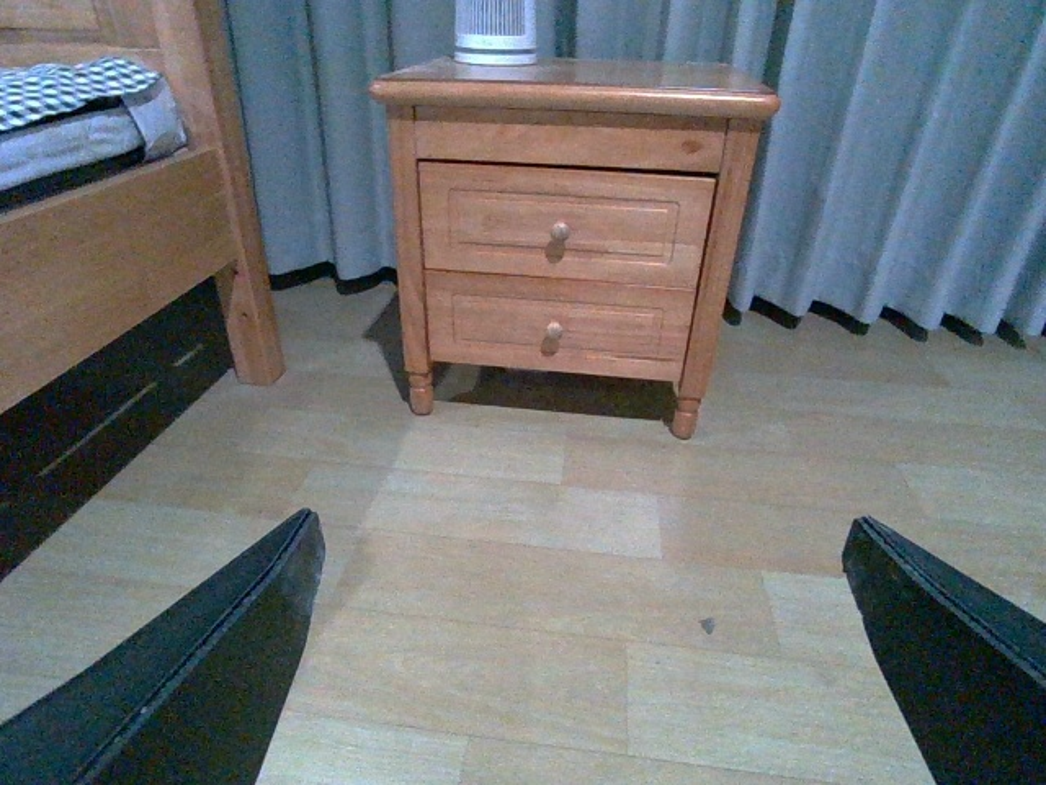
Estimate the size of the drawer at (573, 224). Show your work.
Physical span ≈ 36.1 cm
Opposite edges: (422, 215), (704, 233)
Apparent span = √((704 − 422)² + (233 − 215)²) = 283 px
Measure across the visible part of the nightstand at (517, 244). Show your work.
Physical span ≈ 42.9 cm
Opposite edges: (397, 241), (734, 252)
Apparent span = √((734 − 397)² + (252 − 241)²) = 337 px
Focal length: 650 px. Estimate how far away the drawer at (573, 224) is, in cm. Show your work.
Distance from the camera = focal length × physical span ÷ apparent span = 650 × 36.1 ÷ 283 = 82.9 cm
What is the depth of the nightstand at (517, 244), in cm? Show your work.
Distance from the camera = focal length × physical span ÷ apparent span = 650 × 42.9 ÷ 337 = 82.7 cm
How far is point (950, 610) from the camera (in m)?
0.08
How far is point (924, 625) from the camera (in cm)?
8.3
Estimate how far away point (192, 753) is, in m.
0.07
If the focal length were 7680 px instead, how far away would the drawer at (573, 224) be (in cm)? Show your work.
Distance from the camera = focal length × physical span ÷ apparent span = 7680 × 36.1 ÷ 283 = 979.7 cm
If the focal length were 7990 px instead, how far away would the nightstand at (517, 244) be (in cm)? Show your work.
Distance from the camera = focal length × physical span ÷ apparent span = 7990 × 42.9 ÷ 337 = 1017.1 cm
